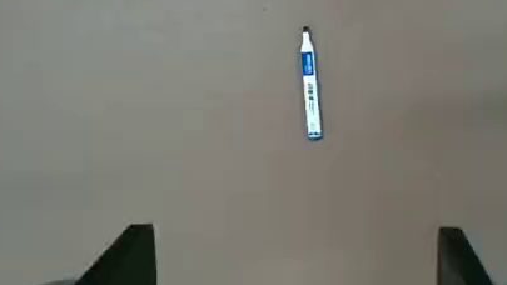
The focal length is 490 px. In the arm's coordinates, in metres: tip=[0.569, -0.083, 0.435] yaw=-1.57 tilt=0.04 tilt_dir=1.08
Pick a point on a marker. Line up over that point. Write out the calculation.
Marker: at (307, 50)
Spot straight below the gripper: (338, 80)
Error right in the picture: about -0.037 m
Error up in the picture: about 0.037 m
Picture right, in the arm's axes = (cos(yaw), sin(yaw)) = (cos(-1.57), sin(-1.57)) = (0.001, -1.000)
Picture up, in the arm's axes = (-sin(yaw), cos(yaw)) = (1.000, 0.001)
Move = error right * picture right + error up * picture up = -0.037 * (0.001, -1.000) + 0.037 * (1.000, 0.001) = (0.037, 0.037) m
Target = tip + move = (0.569, -0.083) + (0.037, 0.037) = (0.606, -0.046) m
Length of the move = sqrt(0.037^2 + 0.037^2) = 0.052 m
Lined up before the move (within 0.02 m)? 0.052 >= 0.02, so no
